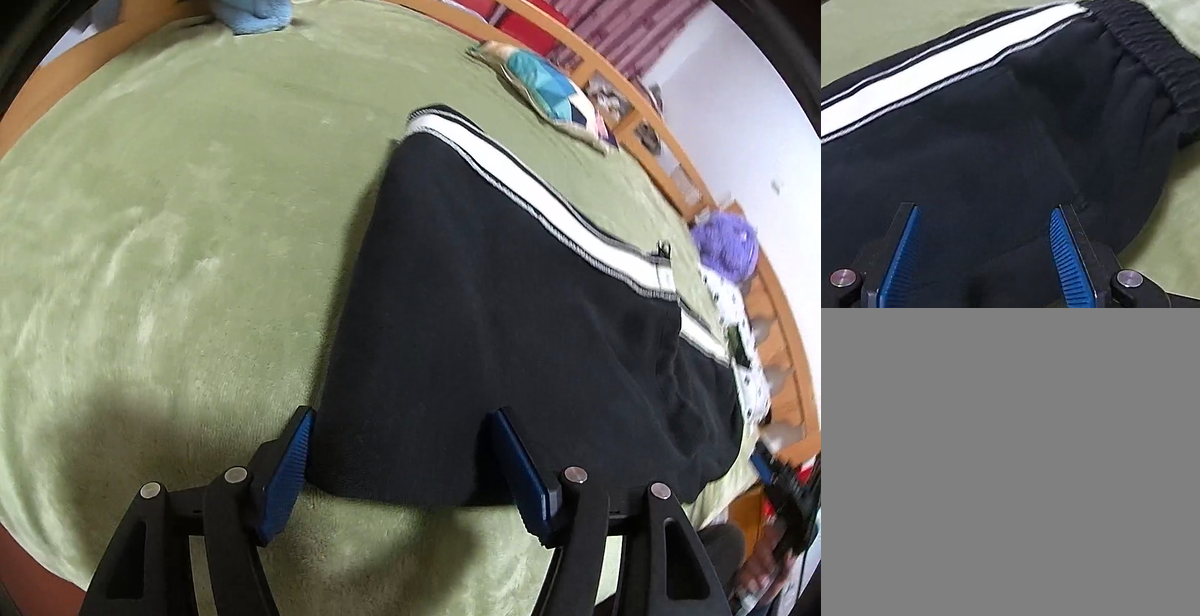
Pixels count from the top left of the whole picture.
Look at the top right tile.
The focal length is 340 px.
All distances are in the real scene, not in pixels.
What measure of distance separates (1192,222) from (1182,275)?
3.6 cm

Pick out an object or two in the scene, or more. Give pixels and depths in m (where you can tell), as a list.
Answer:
- pants [958, 186]: 0.218 m
- elastic waistband [1164, 64]

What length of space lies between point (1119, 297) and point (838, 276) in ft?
0.230

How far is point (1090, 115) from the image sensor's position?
22.7cm

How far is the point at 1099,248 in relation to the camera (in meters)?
0.095

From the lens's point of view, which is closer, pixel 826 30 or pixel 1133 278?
pixel 1133 278

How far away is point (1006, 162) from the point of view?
0.731ft

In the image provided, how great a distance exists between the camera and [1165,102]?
0.207m

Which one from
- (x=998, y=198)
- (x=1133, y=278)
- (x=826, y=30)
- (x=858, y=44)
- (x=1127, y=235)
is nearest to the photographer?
(x=1133, y=278)

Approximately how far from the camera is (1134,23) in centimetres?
24.1

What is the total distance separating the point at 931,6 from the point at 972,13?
0.243 feet

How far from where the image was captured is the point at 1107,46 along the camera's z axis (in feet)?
0.773

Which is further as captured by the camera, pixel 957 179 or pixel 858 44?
pixel 858 44

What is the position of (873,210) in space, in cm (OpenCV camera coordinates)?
(-9.1, 3.9, 21.4)

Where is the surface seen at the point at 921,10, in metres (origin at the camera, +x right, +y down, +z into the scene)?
(-0.120, -0.194, 0.425)

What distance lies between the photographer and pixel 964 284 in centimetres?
18.5

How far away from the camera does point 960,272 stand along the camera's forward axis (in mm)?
189
